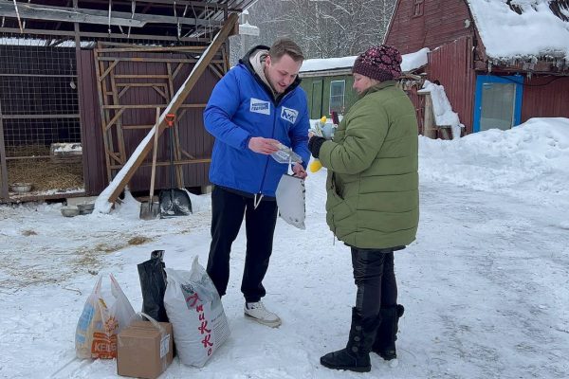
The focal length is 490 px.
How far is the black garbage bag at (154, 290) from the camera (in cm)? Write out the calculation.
Edges: (152, 251), (159, 322)
Actual size ≈ 39.4 cm
Size in the image = √((159 - 152)² + (322 - 251)²) = 71 px
Depth = focal length · actual size / size in the image = 490 · 39.4 / 71 = 271.9 cm
